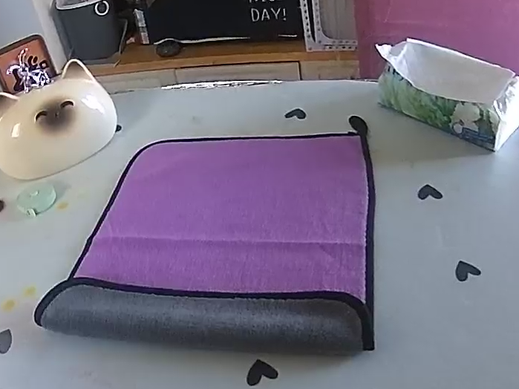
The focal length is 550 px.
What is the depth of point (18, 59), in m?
0.662
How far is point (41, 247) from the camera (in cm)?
60.8
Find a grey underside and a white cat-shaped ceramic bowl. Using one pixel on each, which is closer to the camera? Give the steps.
Grey underside: at (298, 325), depth: about 44.4 cm
White cat-shaped ceramic bowl: at (43, 131), depth: about 66.8 cm
Comparison: 44.4 < 66.8
Closer to the camera: grey underside
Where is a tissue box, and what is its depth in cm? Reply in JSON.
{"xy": [451, 90], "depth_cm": 56.1}
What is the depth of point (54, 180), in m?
0.699
